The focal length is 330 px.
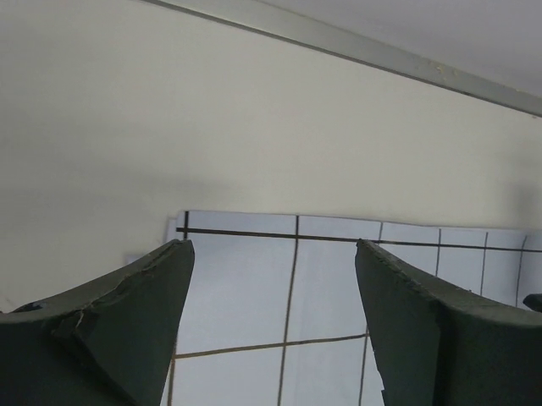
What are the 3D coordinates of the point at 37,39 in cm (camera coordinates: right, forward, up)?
(-12.6, 17.7, 9.0)

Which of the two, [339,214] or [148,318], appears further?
[339,214]

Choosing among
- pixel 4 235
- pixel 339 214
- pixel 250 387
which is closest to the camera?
pixel 4 235

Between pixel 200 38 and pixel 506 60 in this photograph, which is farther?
pixel 506 60

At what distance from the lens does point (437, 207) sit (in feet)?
1.083

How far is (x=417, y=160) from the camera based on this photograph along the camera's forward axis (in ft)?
1.034

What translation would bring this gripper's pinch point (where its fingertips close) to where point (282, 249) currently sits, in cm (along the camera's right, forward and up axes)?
(0.8, 10.0, -1.5)

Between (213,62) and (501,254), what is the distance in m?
0.379

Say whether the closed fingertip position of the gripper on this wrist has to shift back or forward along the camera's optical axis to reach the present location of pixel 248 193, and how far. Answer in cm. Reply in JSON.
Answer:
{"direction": "forward", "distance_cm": 8.7}

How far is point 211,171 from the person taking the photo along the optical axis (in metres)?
0.223

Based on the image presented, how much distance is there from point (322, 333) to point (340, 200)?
10.8 cm

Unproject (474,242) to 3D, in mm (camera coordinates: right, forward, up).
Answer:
(220, 356, -39)

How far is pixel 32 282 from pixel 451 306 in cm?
20.1

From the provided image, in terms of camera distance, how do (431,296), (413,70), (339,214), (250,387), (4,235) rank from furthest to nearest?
(413,70)
(339,214)
(250,387)
(4,235)
(431,296)

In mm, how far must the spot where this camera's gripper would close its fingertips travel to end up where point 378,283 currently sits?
51

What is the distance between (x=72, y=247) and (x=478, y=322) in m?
0.197

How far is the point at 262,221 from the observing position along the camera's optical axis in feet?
0.792

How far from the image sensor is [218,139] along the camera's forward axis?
0.740 ft

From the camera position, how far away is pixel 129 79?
19.9 cm

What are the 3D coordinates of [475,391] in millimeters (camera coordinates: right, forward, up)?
(39, 63, -35)

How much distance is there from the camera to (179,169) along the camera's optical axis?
0.702 ft

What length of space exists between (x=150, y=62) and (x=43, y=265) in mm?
134

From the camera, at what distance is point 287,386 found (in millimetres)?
252

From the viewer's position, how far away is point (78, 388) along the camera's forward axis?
0.069 m

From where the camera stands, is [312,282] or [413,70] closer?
[312,282]

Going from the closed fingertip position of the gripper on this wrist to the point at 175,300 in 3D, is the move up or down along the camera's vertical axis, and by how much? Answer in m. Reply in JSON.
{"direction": "down", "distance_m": 0.018}

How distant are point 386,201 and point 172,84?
0.202 meters
